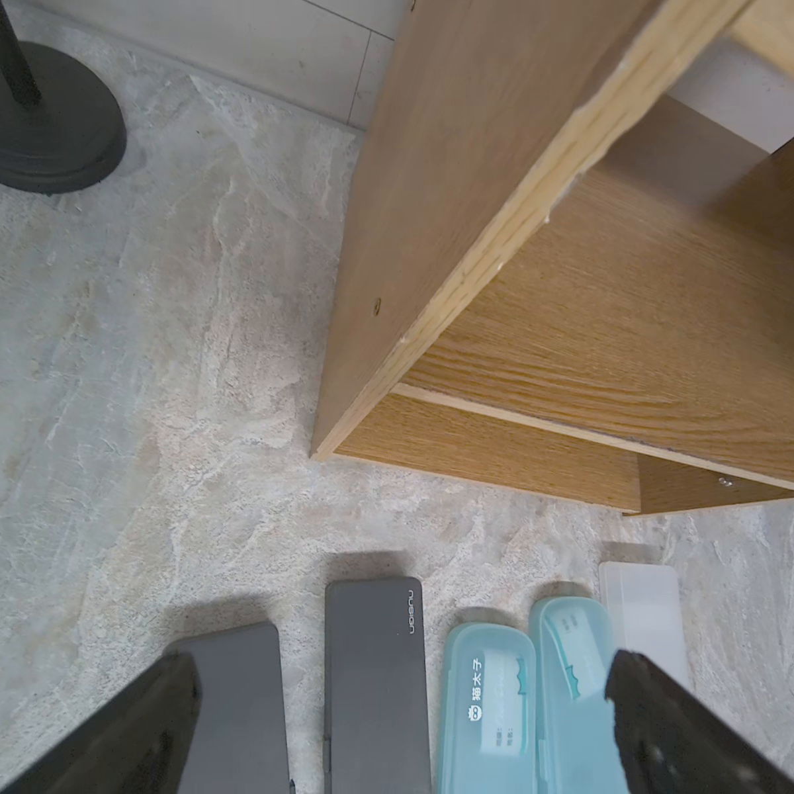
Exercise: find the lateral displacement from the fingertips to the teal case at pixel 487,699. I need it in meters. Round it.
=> Best guess: 0.06 m right.
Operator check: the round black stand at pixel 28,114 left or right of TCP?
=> It's left for the round black stand at pixel 28,114.
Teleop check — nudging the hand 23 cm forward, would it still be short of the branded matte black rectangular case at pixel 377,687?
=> no
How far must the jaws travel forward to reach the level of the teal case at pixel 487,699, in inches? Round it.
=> Still 6 in.
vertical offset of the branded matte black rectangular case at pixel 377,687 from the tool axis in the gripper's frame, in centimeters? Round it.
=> The up/down move of the end effector in its own frame that lines it up with the branded matte black rectangular case at pixel 377,687 is 20 cm down.
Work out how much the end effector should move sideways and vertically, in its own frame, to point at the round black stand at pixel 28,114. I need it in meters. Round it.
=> The sideways and vertical offset from the gripper's axis to the round black stand at pixel 28,114 is 0.27 m left and 0.12 m up.
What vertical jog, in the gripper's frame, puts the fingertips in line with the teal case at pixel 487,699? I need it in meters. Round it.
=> For the arm to point straight at the teal case at pixel 487,699, its up/down shift in gripper coordinates is 0.23 m down.
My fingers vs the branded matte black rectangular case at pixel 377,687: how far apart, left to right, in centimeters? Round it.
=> My estimate is 2 cm left.
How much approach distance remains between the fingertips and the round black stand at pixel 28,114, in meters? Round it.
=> Estimated 0.31 m.
